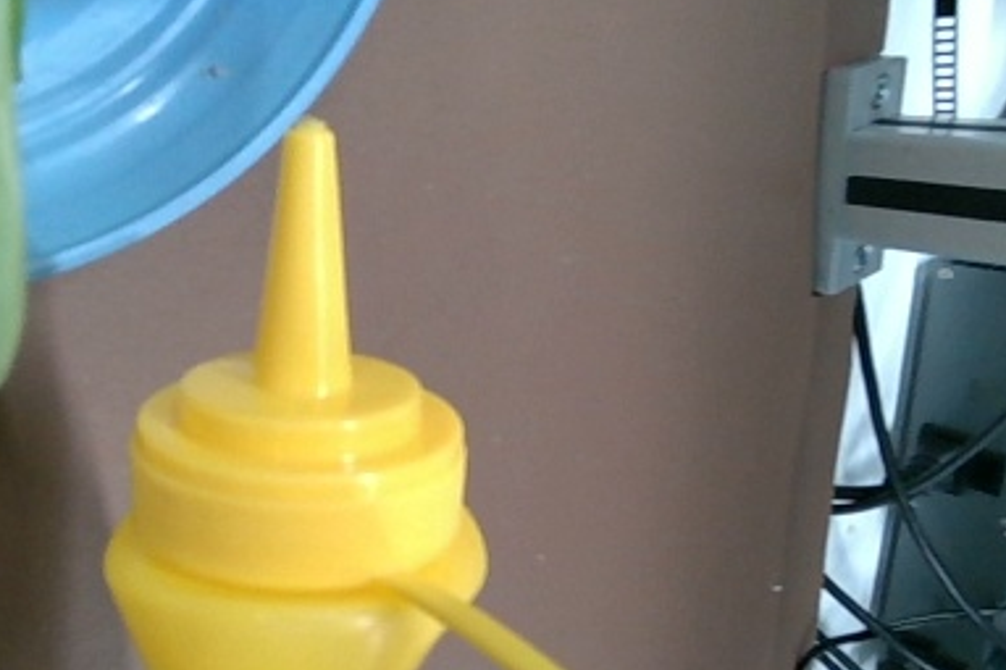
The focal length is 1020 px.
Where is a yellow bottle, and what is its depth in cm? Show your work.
Pixel: (298, 471)
Endpoints: (128, 520), (432, 644)
Span in the image = sqrt((432 - 128)^2 + (644 - 520)^2) = 328 px
Real span: about 3.6 cm
Depth = focal length * real span / span in the image = 1020 * 3.6 / 328 = 11.2 cm
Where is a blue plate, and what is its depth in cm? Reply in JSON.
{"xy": [164, 72], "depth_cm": 17.9}
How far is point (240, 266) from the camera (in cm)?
21.5
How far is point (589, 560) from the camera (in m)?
0.333
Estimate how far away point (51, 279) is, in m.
0.189
